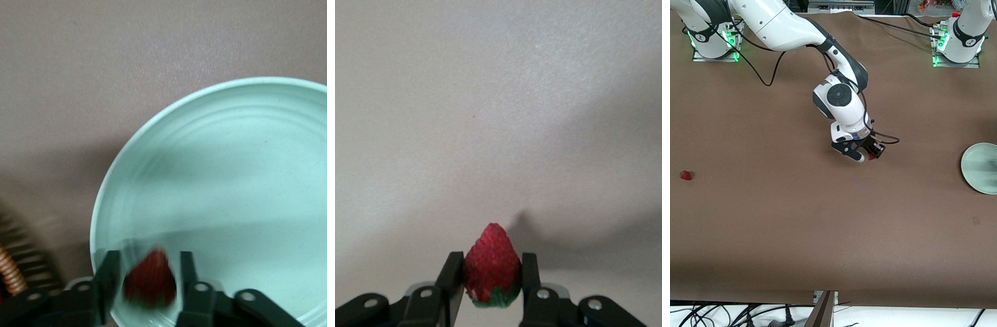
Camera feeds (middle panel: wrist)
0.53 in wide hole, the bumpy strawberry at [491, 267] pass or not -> Nope
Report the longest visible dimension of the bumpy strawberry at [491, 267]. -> 4.0 cm
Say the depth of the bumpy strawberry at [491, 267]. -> 13.8 cm
